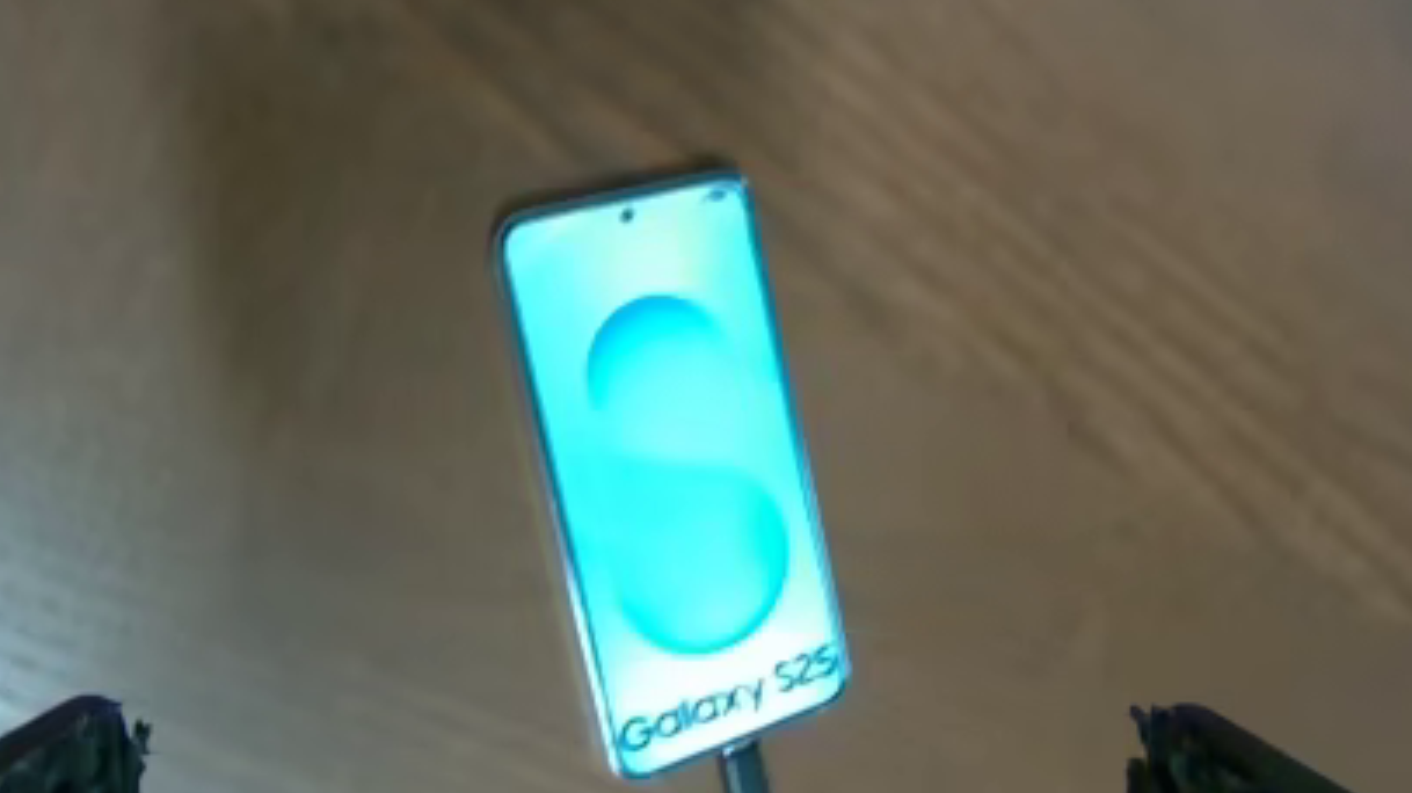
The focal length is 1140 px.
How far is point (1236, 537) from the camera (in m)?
0.38
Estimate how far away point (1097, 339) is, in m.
0.35
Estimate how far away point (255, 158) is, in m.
0.25
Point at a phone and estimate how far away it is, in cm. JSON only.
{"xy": [672, 457], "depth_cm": 28.7}
